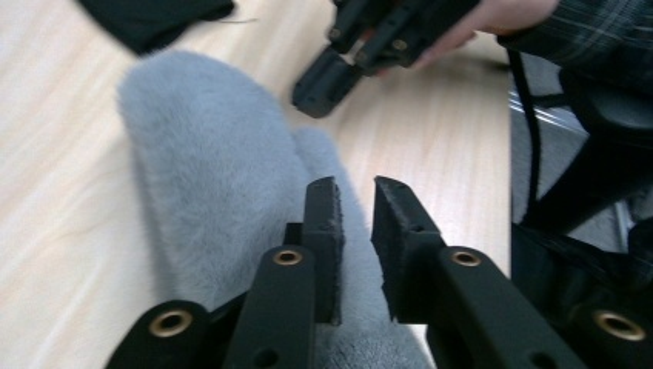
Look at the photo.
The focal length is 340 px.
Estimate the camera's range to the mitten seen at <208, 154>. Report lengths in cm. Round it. I'd say 14 cm.
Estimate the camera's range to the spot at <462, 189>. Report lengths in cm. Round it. I'd say 24 cm.
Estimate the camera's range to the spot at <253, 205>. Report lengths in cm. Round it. I'd say 13 cm.
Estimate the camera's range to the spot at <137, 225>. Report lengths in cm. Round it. I'd say 19 cm.
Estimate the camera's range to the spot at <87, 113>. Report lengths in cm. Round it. I'd say 21 cm.
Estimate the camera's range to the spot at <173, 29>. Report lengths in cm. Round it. I'd say 25 cm.
